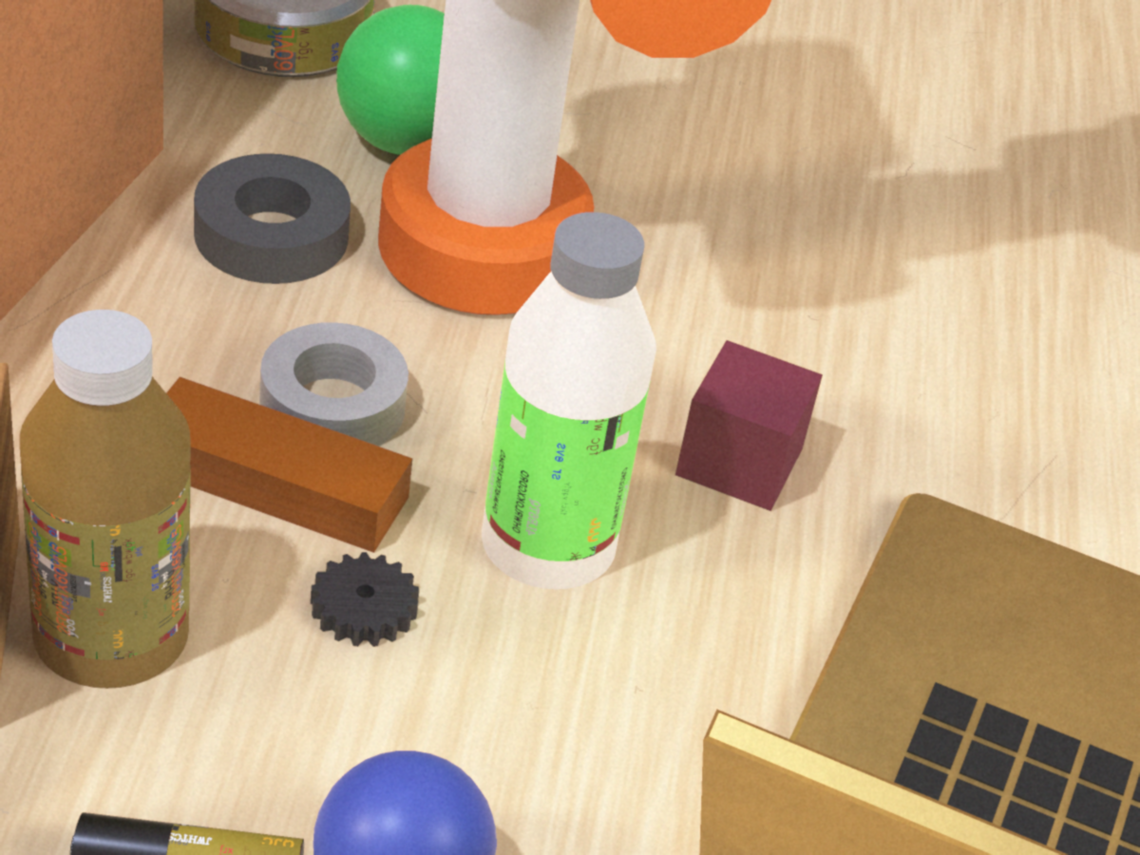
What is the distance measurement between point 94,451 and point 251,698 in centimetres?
11.7

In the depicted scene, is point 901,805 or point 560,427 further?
point 560,427

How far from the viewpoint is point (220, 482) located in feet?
2.617

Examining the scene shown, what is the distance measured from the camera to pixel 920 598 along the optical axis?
79.3 cm

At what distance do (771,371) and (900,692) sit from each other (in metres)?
0.142

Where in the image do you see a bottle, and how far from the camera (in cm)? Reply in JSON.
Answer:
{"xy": [106, 508], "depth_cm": 67.2}

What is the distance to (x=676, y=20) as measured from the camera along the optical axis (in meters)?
0.754

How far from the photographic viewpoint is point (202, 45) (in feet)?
3.344

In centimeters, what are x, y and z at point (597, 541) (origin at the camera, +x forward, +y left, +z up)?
(78.0, -1.0, -4.2)

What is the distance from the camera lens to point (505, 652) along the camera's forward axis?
765 millimetres

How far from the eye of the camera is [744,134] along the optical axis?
1.021 m

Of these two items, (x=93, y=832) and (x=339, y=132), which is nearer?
(x=93, y=832)

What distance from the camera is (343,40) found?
1.004 meters

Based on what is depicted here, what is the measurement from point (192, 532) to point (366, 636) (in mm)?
81

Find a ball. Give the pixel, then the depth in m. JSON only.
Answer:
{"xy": [392, 76], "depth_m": 0.927}

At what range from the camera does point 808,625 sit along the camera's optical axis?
793 millimetres

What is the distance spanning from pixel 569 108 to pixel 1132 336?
28.2cm

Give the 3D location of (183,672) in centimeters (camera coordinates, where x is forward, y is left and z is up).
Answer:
(74.0, 13.3, -8.4)
